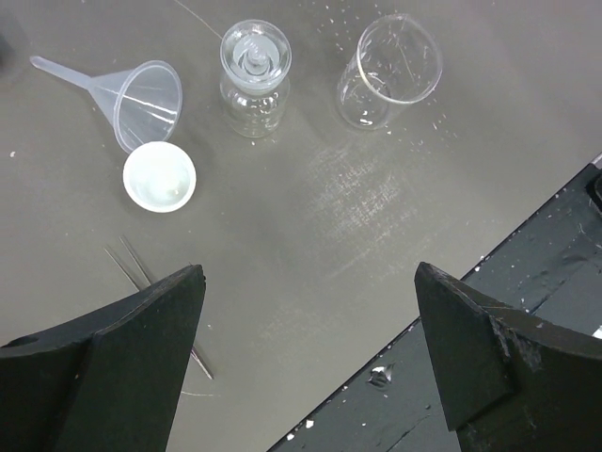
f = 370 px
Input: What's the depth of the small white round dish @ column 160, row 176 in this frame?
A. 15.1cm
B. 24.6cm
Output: B. 24.6cm
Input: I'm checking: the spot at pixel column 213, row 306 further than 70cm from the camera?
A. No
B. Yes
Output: A. No
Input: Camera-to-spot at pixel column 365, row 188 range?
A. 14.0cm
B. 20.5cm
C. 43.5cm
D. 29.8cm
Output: D. 29.8cm
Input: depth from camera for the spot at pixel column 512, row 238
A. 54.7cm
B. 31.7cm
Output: B. 31.7cm
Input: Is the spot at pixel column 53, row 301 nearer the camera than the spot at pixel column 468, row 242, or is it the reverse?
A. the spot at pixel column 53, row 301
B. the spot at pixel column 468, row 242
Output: A. the spot at pixel column 53, row 301
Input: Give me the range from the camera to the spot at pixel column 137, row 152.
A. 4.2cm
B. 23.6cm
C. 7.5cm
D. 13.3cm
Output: B. 23.6cm
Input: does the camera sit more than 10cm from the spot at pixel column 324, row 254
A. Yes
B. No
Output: A. Yes
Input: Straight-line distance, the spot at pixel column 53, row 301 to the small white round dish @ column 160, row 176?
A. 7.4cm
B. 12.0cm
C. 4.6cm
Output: B. 12.0cm
